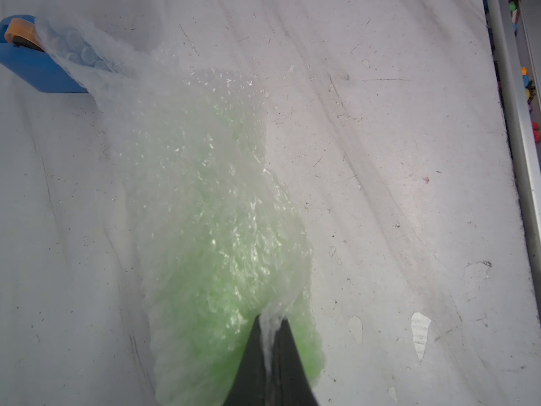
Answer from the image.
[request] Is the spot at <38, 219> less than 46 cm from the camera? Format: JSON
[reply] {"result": true}
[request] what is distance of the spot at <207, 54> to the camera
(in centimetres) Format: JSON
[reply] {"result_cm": 25.8}
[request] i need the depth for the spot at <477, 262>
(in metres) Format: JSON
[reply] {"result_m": 0.173}
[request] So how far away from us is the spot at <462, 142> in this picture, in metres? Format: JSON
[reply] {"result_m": 0.193}
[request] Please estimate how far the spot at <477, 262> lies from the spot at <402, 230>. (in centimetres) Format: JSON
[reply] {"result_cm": 5.7}
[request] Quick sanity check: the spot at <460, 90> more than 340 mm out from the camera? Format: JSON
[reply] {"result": false}
